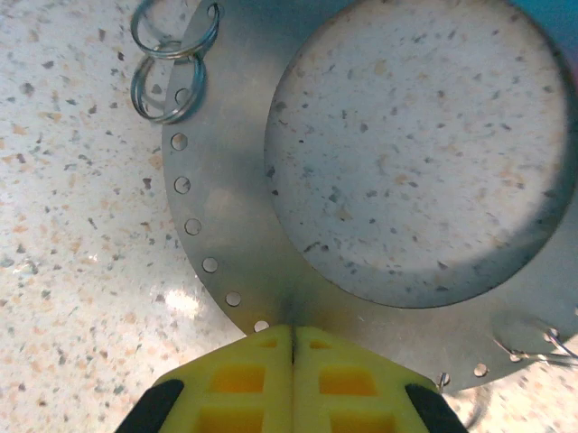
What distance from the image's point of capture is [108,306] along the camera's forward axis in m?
0.109

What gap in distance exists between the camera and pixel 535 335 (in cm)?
10.6

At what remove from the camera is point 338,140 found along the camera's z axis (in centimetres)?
10.1

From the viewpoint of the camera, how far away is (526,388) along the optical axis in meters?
0.114

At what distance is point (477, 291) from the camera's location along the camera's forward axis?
0.355ft

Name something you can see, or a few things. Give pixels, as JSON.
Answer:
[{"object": "keyring", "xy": [227, 226]}]

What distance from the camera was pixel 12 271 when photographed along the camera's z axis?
0.350 feet

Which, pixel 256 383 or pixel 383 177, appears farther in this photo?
pixel 383 177

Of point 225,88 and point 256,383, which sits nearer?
point 256,383

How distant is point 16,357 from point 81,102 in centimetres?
8.4

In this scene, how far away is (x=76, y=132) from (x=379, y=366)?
100 mm

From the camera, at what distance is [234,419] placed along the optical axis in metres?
0.060

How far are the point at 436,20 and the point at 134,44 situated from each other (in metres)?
0.083

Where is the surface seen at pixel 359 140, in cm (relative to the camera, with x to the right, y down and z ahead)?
(2.0, -2.2, 10.1)

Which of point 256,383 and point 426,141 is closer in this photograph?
point 256,383

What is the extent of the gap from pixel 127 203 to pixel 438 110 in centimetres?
9.4

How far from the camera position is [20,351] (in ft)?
0.364

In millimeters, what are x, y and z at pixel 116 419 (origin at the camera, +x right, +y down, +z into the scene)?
(-57, 68, 115)
